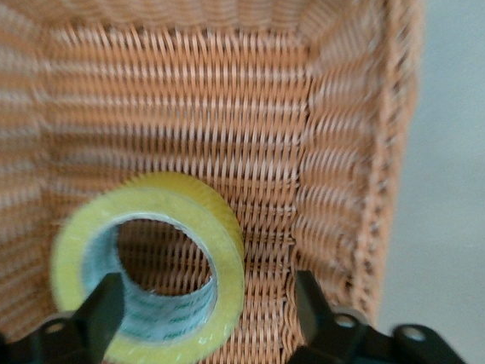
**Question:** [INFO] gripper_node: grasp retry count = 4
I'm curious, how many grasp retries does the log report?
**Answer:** The log reports 4 grasp retries.

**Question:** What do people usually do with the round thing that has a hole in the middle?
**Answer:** It's tape, normally used to stick, seal or mask things.

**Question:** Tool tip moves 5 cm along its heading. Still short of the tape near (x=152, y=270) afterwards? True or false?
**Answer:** true

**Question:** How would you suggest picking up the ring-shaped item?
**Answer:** Grip it by the rim.

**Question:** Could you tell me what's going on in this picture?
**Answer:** A roll of yellow tape sits in a brown woven basket, with the two black fingers of a gripper reaching in from the bottom edge.

